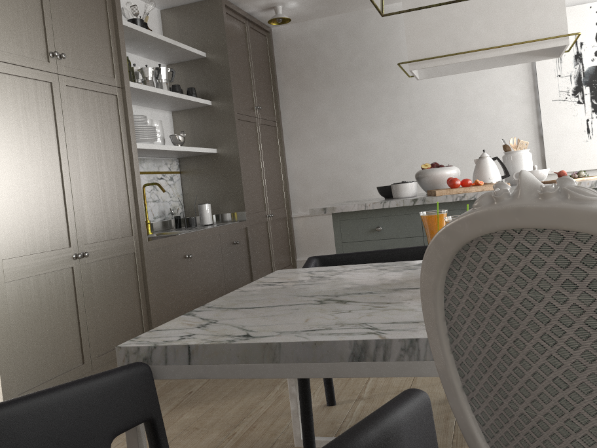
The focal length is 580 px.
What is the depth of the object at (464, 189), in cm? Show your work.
Edge pixels: (426, 193), (492, 186)
Physical size ≈ 37.4 cm
Size in pixels = √((492 - 426)² + (193 - 186)²) = 66 px
Depth = focal length × physical size / size in pixels = 580 × 37.4 / 66 = 328.7 cm
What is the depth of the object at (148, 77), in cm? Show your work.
Edge pixels: (137, 70), (160, 70)
Physical size ≈ 14.7 cm
Size in pixels = 160 - 137 = 23 px
Depth = focal length × physical size / size in pixels = 580 × 14.7 / 23 = 370.7 cm
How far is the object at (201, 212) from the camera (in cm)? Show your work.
Edge pixels: (174, 218), (211, 213)
Physical size ≈ 28.2 cm
Size in pixels = √((211 - 174)² + (218 - 213)²) = 37 px
Depth = focal length × physical size / size in pixels = 580 × 28.2 / 37 = 442.1 cm
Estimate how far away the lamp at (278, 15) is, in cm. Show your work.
Edge pixels: (268, 20), (291, 20)
Physical size ≈ 19.2 cm
Size in pixels = 291 - 268 = 23 px
Depth = focal length × physical size / size in pixels = 580 × 19.2 / 23 = 484.2 cm
